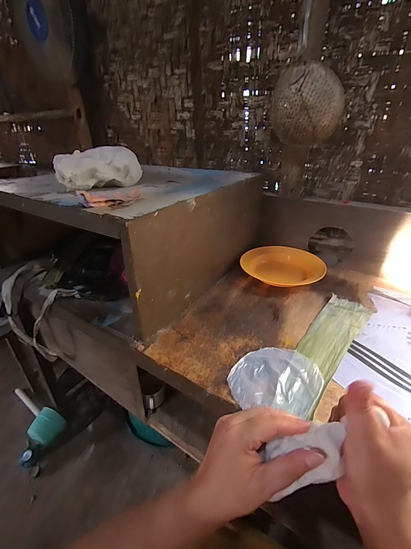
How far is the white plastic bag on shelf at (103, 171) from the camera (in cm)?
61.8
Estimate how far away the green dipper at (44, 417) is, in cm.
120.5
